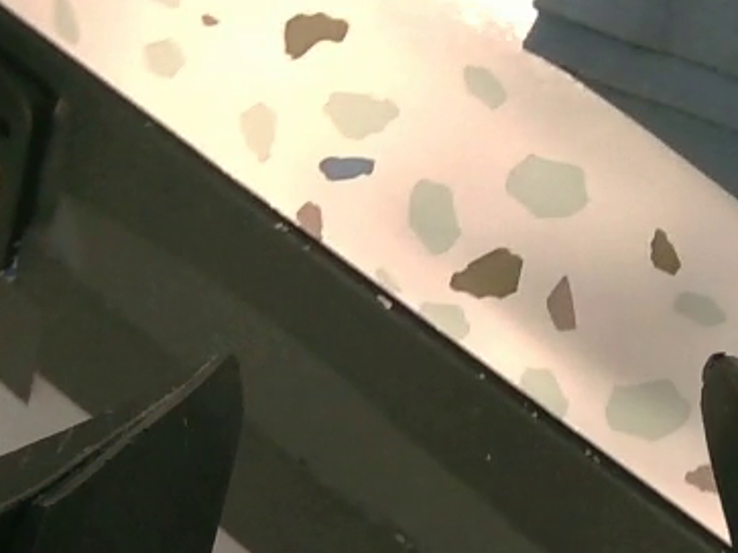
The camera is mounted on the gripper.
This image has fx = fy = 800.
- farther target (pixel [70, 297], pixel [444, 444]): pixel [70, 297]
- farther one between pixel [9, 19] and pixel [206, 448]: pixel [9, 19]
- estimated 3D distance, pixel [9, 19] to pixel [444, 444] (centimeters): 18.0
- pixel [165, 334] camera distance (centimeters): 25.8
- point-to-point distance pixel [171, 259]–pixel [70, 297] (centimeters): 4.9
